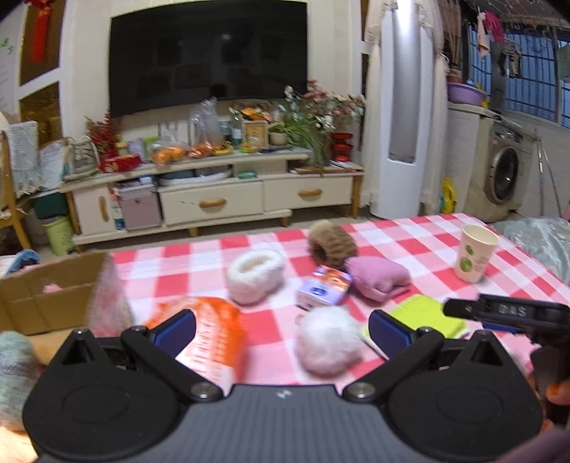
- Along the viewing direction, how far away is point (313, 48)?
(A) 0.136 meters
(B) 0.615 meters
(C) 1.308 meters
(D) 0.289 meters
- C
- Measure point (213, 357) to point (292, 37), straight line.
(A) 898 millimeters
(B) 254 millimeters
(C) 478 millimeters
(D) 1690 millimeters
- D
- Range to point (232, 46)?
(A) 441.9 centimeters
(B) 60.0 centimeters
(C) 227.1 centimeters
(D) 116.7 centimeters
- D
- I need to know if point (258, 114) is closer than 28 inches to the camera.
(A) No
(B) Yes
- A
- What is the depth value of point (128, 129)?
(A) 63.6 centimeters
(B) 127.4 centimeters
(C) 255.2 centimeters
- B
